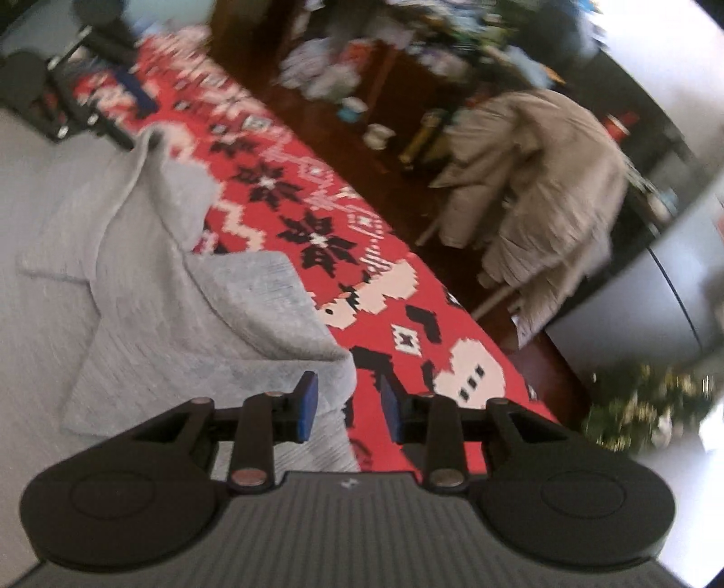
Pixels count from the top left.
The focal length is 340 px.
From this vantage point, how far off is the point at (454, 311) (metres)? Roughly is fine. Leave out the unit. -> 0.31
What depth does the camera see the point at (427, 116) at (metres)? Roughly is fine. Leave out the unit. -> 1.41
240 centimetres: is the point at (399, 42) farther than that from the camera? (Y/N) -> N
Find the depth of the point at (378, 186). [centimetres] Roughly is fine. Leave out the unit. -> 139
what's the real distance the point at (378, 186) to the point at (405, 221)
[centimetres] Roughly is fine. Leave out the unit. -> 22
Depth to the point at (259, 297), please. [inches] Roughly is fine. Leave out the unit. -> 8
